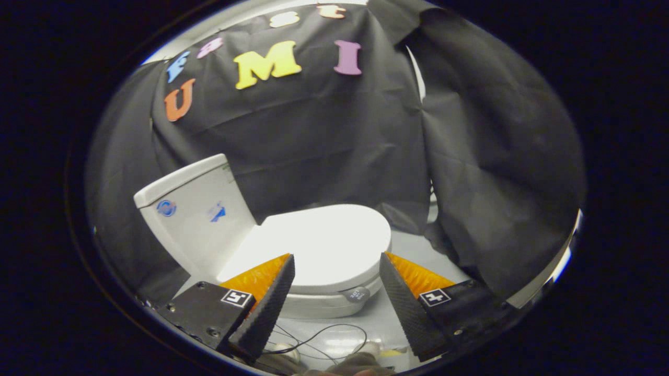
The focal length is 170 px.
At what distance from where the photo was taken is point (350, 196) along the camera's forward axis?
1.106 meters

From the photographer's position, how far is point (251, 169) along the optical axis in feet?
3.099

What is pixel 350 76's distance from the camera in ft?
2.419

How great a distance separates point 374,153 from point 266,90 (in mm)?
770

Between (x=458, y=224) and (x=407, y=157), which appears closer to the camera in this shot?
(x=458, y=224)

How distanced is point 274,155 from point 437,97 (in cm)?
93.4

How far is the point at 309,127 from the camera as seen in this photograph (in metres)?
0.877

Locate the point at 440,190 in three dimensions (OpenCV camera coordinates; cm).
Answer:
(46.2, 0.1, 67.2)

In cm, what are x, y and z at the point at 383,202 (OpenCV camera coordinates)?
(29.0, 9.6, 107.2)

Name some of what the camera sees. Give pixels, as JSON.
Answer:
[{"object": "lid", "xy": [319, 245]}]

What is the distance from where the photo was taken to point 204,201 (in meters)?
0.382

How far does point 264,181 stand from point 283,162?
19.9cm

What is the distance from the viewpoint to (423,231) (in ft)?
2.919

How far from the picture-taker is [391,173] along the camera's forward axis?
955 millimetres

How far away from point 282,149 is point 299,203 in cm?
42.5

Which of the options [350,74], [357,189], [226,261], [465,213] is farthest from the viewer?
[357,189]

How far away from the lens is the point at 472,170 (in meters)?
0.482

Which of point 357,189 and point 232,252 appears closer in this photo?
point 232,252
